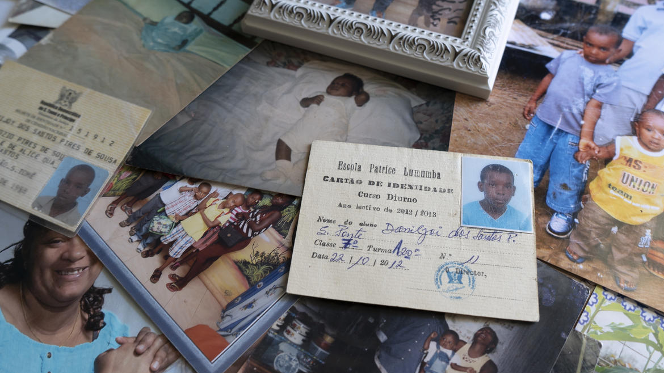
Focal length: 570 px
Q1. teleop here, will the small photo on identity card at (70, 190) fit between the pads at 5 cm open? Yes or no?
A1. yes

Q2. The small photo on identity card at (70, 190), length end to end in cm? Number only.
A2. 3.2

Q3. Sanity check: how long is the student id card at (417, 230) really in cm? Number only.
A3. 10.1

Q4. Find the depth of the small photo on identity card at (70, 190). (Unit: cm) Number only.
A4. 25.8

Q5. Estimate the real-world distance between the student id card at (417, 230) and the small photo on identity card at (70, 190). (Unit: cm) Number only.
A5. 15.7

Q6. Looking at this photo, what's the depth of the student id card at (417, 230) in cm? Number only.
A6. 24.4

